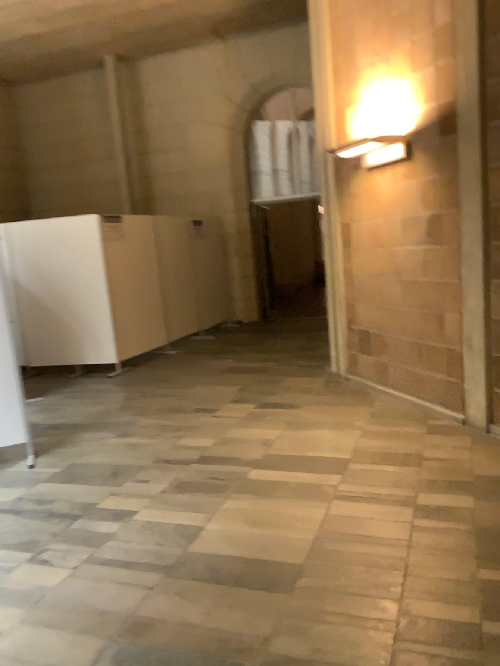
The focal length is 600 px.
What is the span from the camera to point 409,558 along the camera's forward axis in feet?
8.85

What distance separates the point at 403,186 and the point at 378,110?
2.08 ft

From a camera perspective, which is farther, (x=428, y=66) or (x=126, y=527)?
(x=428, y=66)

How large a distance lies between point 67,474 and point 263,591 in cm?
197

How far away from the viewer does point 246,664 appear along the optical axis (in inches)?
83.0

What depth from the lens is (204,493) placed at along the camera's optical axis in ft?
11.6

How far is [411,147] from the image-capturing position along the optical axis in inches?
177

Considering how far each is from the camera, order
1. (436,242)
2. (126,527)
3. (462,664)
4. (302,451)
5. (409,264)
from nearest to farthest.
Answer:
(462,664) < (126,527) < (302,451) < (436,242) < (409,264)

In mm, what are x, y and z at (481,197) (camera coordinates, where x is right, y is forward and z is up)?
(1523, 3923, 891)

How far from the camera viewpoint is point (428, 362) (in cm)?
468

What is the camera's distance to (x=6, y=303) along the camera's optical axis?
14.4 feet

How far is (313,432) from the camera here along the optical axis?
14.7 feet

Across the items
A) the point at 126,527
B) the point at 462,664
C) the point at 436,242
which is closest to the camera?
the point at 462,664

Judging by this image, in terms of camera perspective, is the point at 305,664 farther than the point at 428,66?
No

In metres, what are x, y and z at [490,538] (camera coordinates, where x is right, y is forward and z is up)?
(1.14, 2.82, -0.98)

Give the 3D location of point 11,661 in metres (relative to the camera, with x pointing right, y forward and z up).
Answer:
(-0.89, 2.21, -1.23)

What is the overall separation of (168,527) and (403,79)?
3586 mm

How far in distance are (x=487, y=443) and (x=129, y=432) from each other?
2686 millimetres

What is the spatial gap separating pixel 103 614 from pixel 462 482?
83.3 inches

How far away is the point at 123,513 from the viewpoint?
3366mm

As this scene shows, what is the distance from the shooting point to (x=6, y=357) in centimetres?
431

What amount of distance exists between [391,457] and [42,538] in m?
2.19

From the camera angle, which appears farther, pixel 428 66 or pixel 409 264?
pixel 409 264
